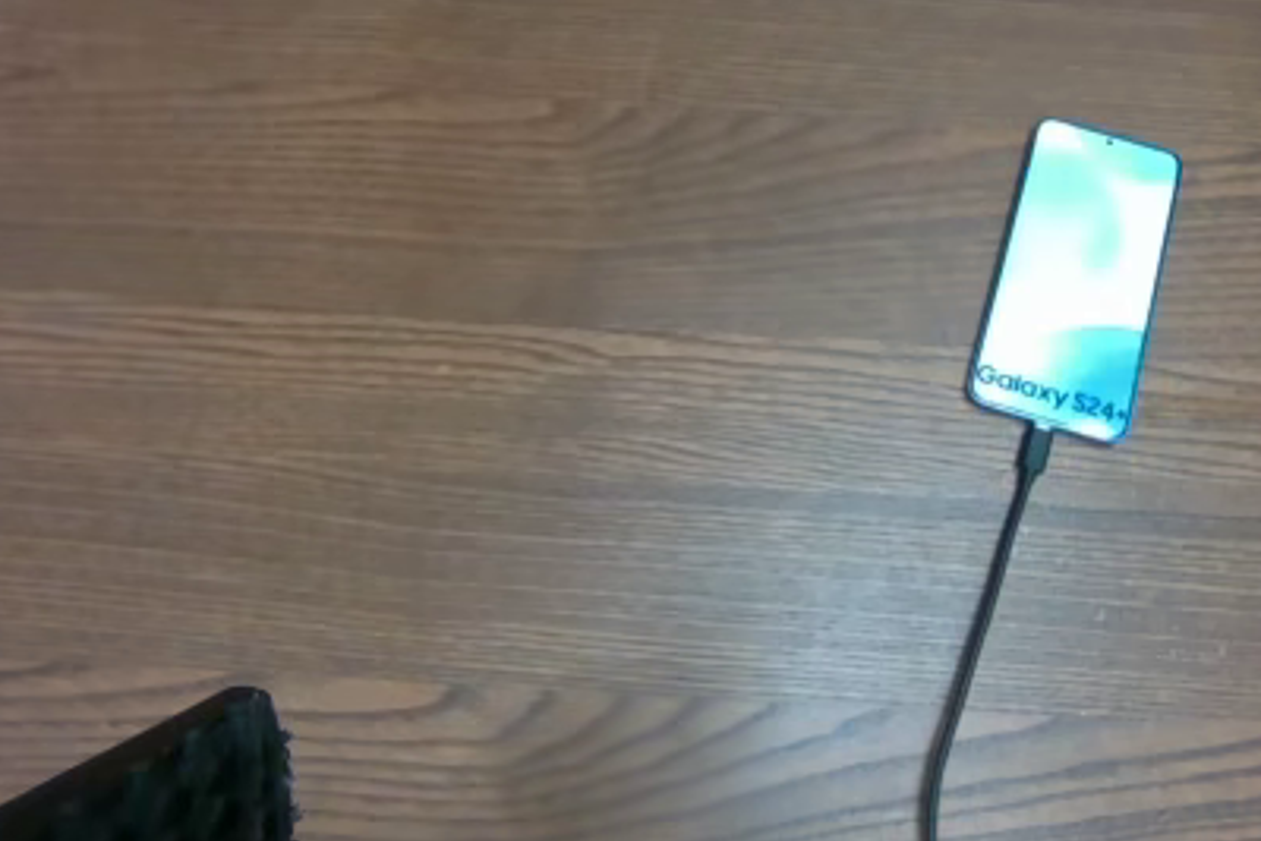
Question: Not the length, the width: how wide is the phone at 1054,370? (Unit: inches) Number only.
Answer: 3

